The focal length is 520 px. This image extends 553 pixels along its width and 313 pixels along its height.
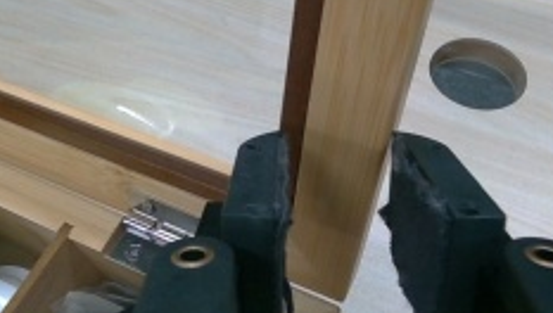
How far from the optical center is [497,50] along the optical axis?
0.28 m

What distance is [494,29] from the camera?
11.13 inches

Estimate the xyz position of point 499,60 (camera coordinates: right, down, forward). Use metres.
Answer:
(0.122, -0.053, 0.276)

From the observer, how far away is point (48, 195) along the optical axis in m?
0.15

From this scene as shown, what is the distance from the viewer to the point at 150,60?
284 mm

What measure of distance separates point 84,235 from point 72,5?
0.696ft

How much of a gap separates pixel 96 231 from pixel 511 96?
215mm

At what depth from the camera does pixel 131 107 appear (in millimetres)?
267

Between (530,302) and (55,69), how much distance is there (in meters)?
0.28

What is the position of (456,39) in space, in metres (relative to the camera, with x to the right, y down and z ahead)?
(0.100, -0.065, 0.281)

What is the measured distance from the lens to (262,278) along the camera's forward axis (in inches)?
2.96

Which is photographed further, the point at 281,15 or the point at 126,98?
the point at 281,15

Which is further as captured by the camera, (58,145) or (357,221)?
(58,145)

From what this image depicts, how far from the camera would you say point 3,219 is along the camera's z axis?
16.5 centimetres

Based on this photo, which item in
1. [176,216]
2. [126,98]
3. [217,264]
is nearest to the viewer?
[217,264]

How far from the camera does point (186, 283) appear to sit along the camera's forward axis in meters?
0.06

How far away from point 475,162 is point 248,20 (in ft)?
0.49

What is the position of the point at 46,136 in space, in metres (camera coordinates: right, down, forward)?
(-0.066, -0.006, 0.150)

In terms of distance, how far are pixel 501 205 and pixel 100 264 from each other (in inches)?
6.62

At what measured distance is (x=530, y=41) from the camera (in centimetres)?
27.7

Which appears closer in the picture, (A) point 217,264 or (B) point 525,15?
(A) point 217,264

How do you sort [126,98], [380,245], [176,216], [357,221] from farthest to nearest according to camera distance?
[126,98], [380,245], [176,216], [357,221]

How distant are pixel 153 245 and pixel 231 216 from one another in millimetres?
79
